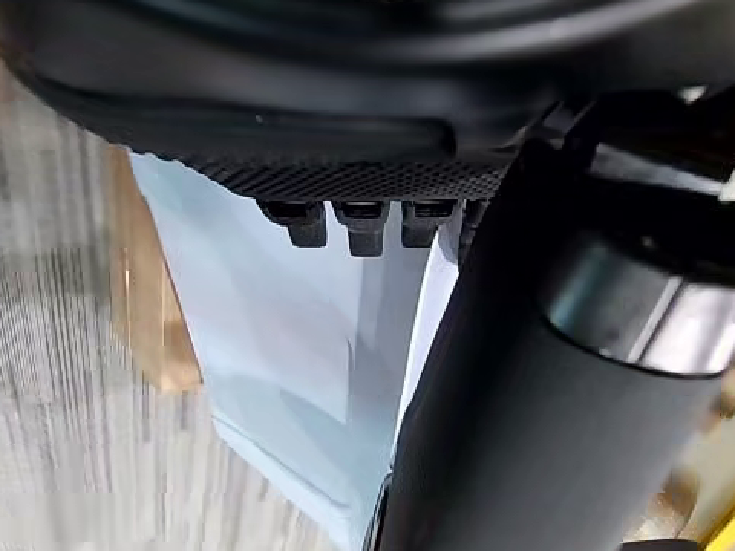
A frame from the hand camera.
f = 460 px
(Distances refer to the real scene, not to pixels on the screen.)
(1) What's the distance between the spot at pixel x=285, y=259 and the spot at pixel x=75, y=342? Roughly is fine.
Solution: 495 mm.
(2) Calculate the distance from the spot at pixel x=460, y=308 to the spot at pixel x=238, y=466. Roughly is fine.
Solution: 1039 mm.
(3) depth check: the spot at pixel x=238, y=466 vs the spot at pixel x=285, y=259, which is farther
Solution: The spot at pixel x=238, y=466.
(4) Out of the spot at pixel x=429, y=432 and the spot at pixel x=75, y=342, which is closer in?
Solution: The spot at pixel x=429, y=432.
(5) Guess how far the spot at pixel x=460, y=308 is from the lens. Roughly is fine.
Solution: 64 mm.
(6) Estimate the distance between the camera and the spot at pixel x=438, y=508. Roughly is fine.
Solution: 71 mm.
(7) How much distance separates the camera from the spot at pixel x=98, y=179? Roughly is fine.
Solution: 562 mm.
